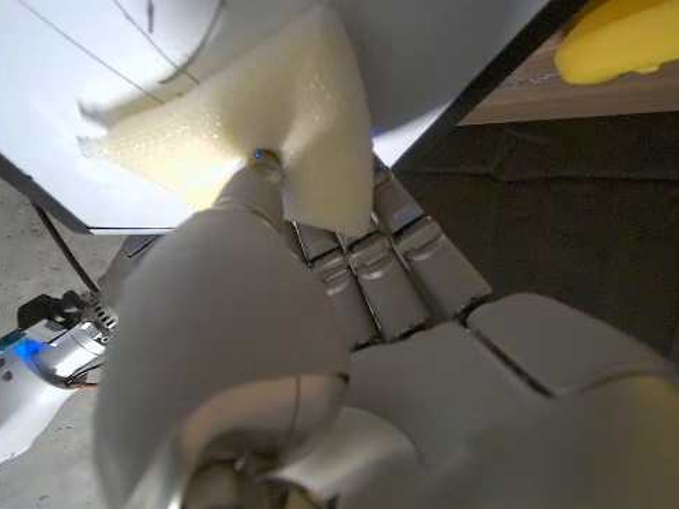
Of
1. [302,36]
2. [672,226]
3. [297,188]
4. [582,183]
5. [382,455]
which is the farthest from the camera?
[582,183]

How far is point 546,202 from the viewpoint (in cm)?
59.1

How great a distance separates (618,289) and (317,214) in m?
0.580

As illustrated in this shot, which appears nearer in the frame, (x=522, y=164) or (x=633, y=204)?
(x=633, y=204)

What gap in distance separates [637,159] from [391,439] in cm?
61.8

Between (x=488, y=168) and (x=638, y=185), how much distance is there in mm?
240

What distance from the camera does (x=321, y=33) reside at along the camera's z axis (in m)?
0.095

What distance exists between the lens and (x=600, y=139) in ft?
1.714

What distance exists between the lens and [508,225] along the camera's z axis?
0.652 metres

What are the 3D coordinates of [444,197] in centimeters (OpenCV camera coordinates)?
(24.9, -12.5, 78.1)

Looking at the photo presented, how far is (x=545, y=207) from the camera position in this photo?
1.945 feet

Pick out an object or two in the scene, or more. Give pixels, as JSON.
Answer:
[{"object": "sponge", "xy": [238, 120]}, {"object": "banana", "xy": [664, 34]}]

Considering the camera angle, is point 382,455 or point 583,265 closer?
point 382,455

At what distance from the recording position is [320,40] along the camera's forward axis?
0.315 ft

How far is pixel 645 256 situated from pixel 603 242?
2.06 inches

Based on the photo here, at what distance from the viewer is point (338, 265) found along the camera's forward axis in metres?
0.120

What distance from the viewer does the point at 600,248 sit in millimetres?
527

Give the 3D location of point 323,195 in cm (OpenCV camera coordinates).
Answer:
(-0.7, -2.0, 11.9)
